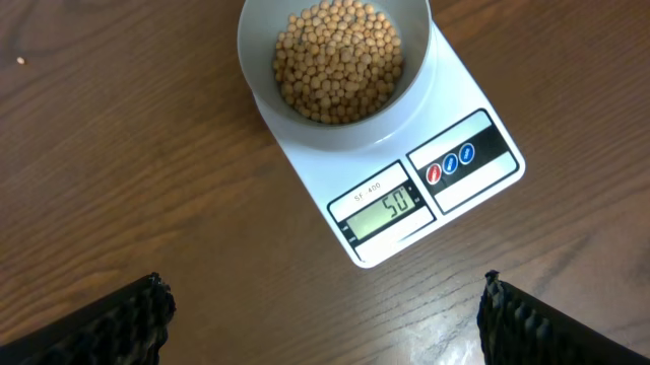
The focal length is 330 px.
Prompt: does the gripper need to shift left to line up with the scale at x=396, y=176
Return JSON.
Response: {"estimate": false}

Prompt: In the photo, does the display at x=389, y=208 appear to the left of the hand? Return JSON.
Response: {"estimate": false}

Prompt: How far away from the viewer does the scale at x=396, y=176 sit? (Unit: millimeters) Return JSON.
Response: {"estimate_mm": 254}

